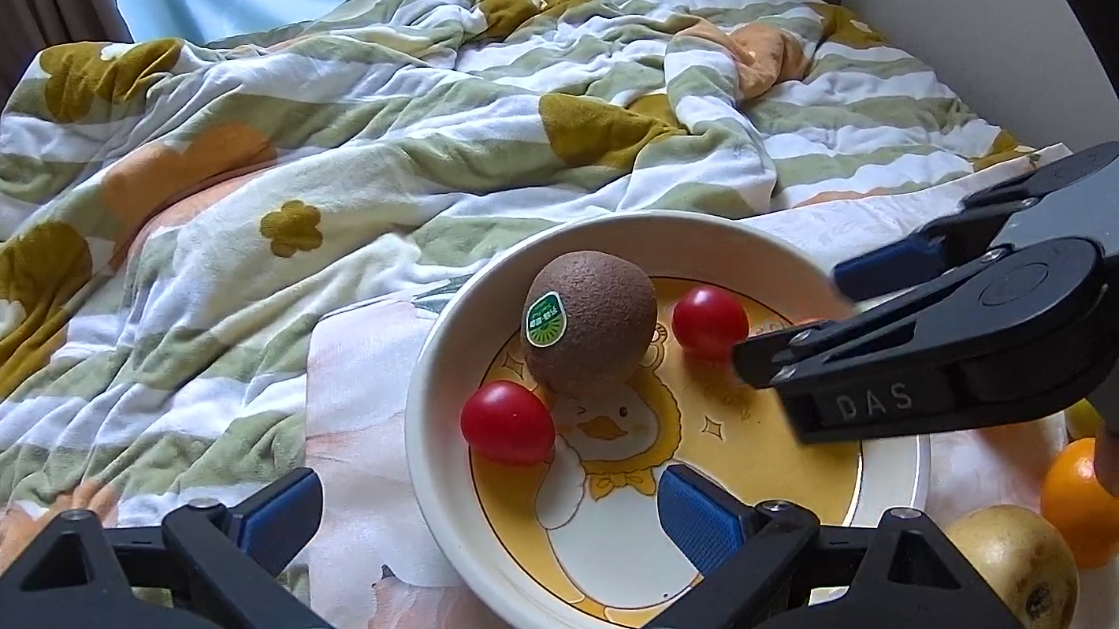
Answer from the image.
> How far should the jaws open to grab the kiwi near (587, 329) in cm?
I'd estimate 4.9 centimetres.
> For this image, determine the depth of the cream plate. (Unit: cm)
The cream plate sits about 19.2 centimetres away.
> Set the gripper width for the red cherry tomato near (508, 425): how wide is it in cm?
I'd put it at 3.4 centimetres.
> What distance separates the red cherry tomato near (508, 425) from the camera in cm?
Approximately 19.9 centimetres.
